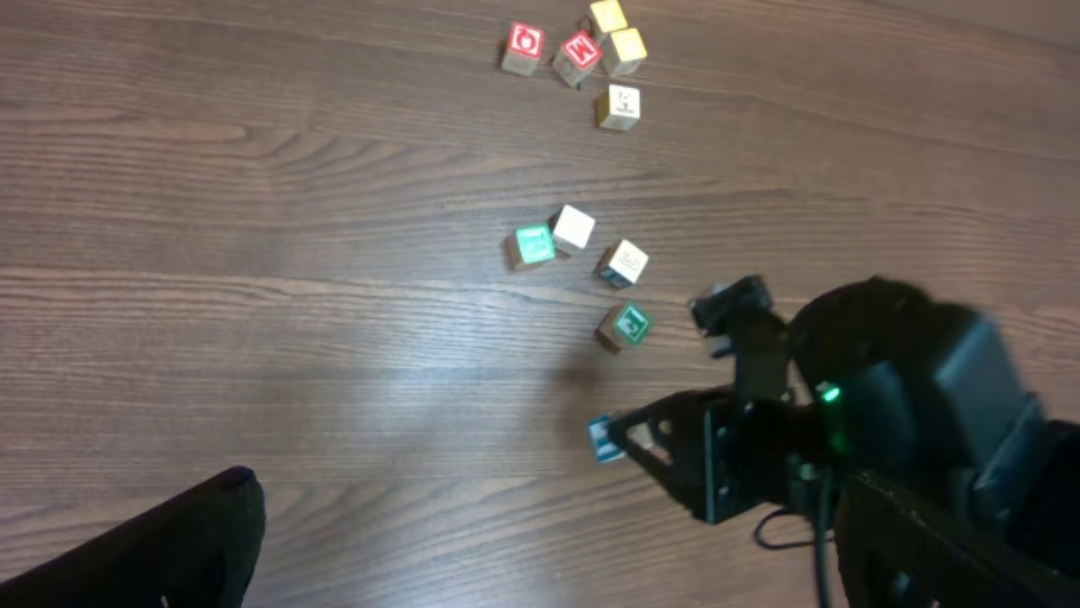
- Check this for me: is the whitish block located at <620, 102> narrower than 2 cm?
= No
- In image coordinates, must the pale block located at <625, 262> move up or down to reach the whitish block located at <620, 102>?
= up
